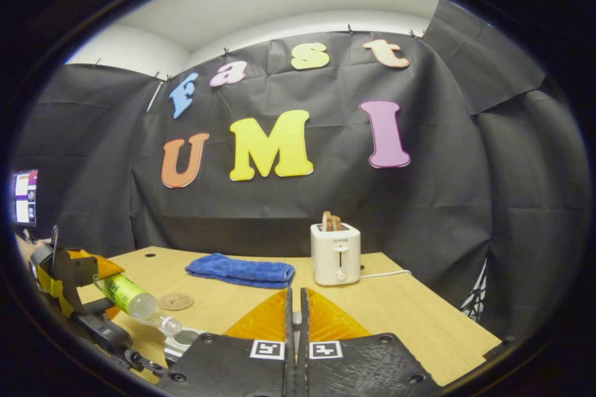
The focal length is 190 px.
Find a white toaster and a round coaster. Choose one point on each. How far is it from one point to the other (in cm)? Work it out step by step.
White toaster: at (334, 244), depth ≈ 47.3 cm
Round coaster: at (174, 301), depth ≈ 34.1 cm
Offset across the image ≈ 42.1 cm
Depth offset = 47.3 - 34.1 = 13.2 cm
Total distance = √(offset across the image² + depth offset²) = √(42.1² + 13.2²) = 44.1 cm
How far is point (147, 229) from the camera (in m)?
0.88
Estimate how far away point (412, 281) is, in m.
0.42
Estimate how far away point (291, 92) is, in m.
0.79
